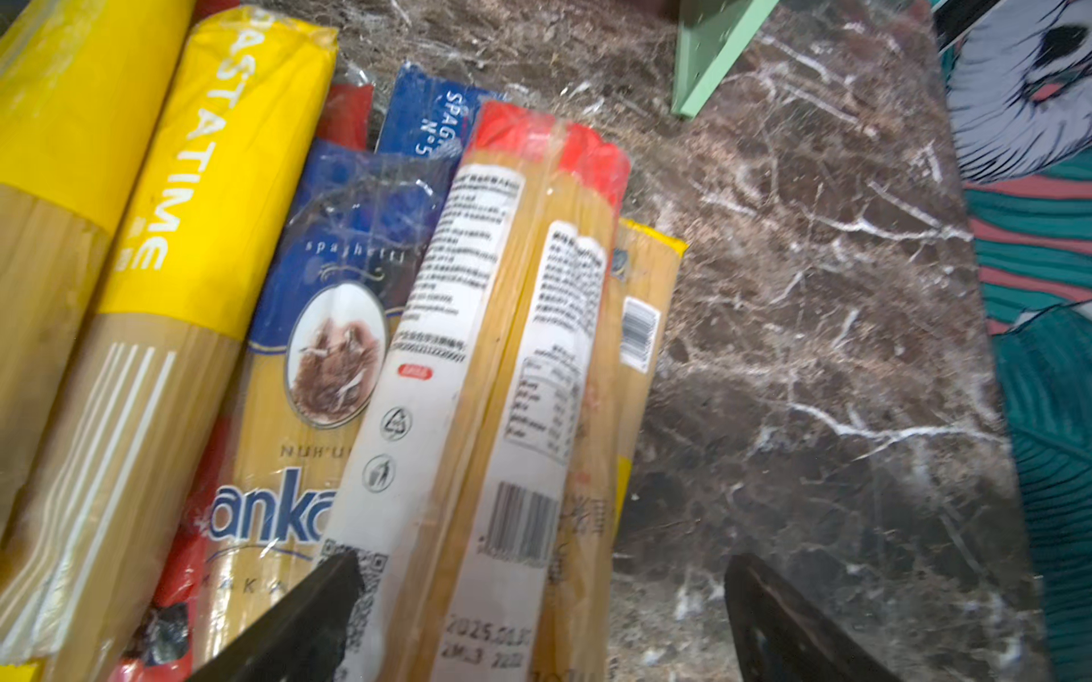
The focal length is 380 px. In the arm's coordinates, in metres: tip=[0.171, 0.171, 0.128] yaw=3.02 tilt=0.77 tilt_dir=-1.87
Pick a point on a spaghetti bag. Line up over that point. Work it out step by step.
Spaghetti bag: pixel (138, 401)
Going straight down, the gripper lands at: (522, 549)
Error right in the picture ≈ -0.127 m
Error up in the picture ≈ 0.044 m
Picture right, in the arm's axes = (cos(yaw), sin(yaw)) = (cos(3.02), sin(3.02)) = (-0.993, 0.121)
Picture up, in the arm's axes = (-sin(yaw), cos(yaw)) = (-0.121, -0.993)
Move = error right · picture right + error up · picture up = -0.127 · (-0.993, 0.121) + 0.044 · (-0.121, -0.993) = (0.121, -0.059) m
Target = tip + move = (0.171, 0.171) + (0.121, -0.059) = (0.292, 0.112) m
Length of the move = √(0.121² + (-0.059)²) = 0.135 m
Lined up already (within 0.02 m)? 0.135 ≥ 0.02, so no
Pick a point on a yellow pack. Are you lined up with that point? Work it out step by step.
Yellow pack: pixel (187, 263)
Going straight down, the gripper lands at: (522, 549)
Error right in the picture ≈ -0.122 m
Error up in the picture ≈ 0.090 m
Picture right, in the arm's axes = (cos(yaw), sin(yaw)) = (cos(3.02), sin(3.02)) = (-0.993, 0.121)
Picture up, in the arm's axes = (-sin(yaw), cos(yaw)) = (-0.121, -0.993)
Move = error right · picture right + error up · picture up = -0.122 · (-0.993, 0.121) + 0.090 · (-0.121, -0.993) = (0.110, -0.104) m
Target = tip + move = (0.171, 0.171) + (0.110, -0.104) = (0.281, 0.067) m
Length of the move = √(0.110² + (-0.104)²) = 0.151 m
Lined up (within 0.02 m)? 0.151 ≥ 0.02, so no
